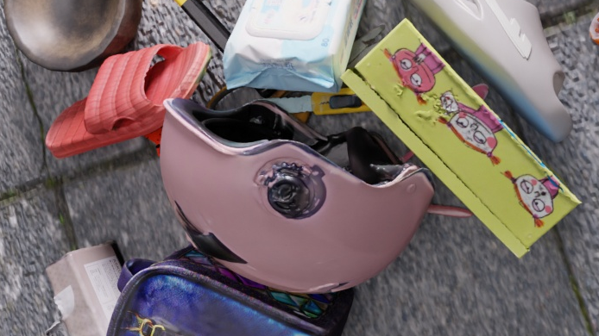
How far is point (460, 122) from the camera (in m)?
0.687
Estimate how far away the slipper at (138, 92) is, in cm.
85.1
